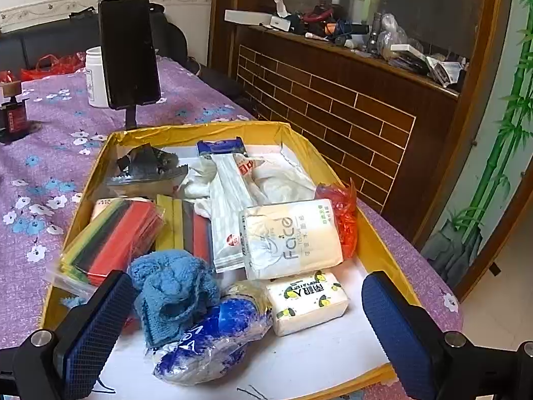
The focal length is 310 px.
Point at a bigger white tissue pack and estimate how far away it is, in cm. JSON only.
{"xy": [292, 239], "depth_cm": 20.0}
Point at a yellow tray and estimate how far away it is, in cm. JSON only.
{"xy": [401, 277], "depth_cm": 18.8}
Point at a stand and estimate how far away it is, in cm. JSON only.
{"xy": [131, 117], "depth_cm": 43.6}
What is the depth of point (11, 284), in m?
0.199
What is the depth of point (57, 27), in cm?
124.7
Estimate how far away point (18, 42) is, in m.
1.135
